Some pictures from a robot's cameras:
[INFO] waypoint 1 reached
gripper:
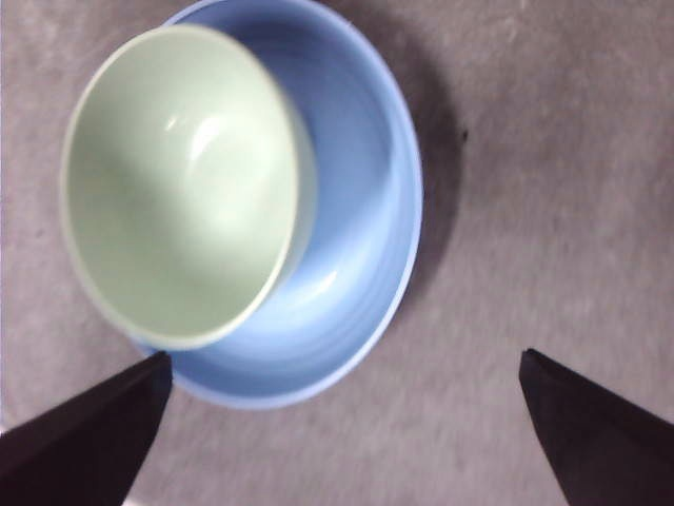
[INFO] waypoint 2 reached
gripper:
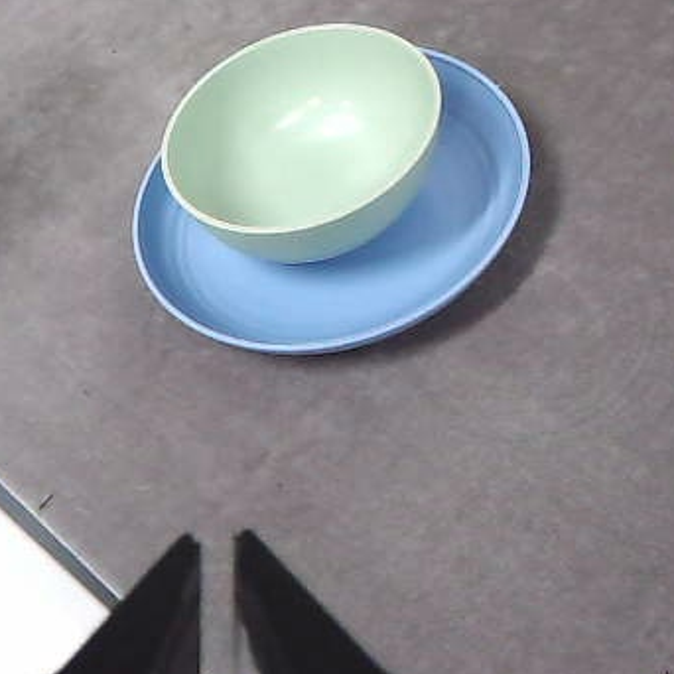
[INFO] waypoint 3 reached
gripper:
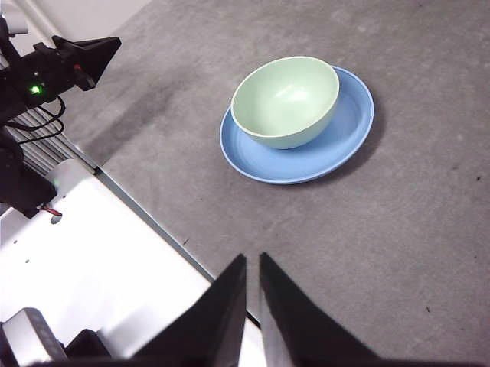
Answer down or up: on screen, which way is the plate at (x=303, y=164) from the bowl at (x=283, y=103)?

Down.

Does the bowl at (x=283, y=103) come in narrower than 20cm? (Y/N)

Y.

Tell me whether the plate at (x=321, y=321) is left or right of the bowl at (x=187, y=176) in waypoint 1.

Right.

